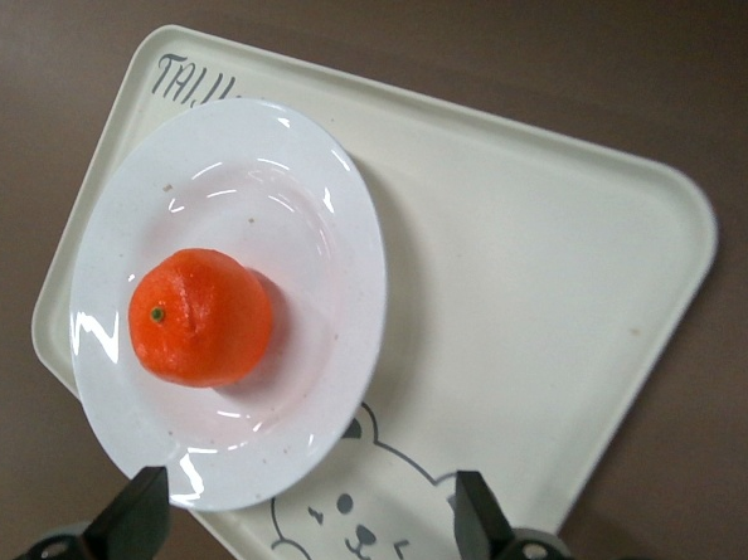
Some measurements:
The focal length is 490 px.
To center the tray at x=548, y=277 on the gripper's axis, what sideways and vertical motion is required in centimetres? Leave out the unit. Count right and up as positive.
Answer: (10.0, 6.5)
